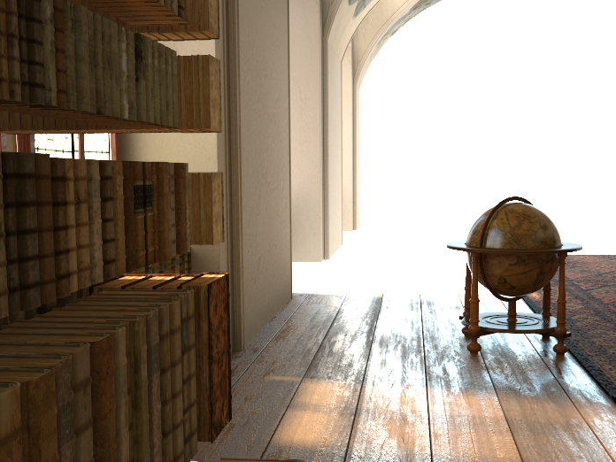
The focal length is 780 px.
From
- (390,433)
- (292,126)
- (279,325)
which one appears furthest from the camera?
(292,126)

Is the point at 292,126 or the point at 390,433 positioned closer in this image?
the point at 390,433

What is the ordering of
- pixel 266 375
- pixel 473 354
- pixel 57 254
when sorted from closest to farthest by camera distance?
pixel 57 254, pixel 266 375, pixel 473 354

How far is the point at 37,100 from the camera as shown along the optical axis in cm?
173

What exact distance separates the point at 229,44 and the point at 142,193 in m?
5.31

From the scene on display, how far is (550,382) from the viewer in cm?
617

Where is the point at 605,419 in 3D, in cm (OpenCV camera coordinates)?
(201, 128, 522)

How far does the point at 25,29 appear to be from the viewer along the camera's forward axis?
66.7 inches

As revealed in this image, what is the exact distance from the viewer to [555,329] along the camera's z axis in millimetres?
7109

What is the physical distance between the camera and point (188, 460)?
104 inches

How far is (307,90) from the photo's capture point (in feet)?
48.0

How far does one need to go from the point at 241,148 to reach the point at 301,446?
11.1ft

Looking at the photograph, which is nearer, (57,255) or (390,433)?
(57,255)

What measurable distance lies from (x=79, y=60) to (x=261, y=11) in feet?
22.4

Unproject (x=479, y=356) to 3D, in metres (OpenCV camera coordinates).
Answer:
(1.57, 1.14, 7.11)

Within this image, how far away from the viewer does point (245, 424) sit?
5248 millimetres

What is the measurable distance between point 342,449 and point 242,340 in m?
2.92

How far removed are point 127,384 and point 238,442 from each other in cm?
289

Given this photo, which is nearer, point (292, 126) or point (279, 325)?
point (279, 325)

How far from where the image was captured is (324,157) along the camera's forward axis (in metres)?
15.1

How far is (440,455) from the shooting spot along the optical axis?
461 cm

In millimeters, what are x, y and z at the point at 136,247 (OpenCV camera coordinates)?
(-469, 45, 2164)

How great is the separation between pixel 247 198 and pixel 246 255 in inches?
21.9
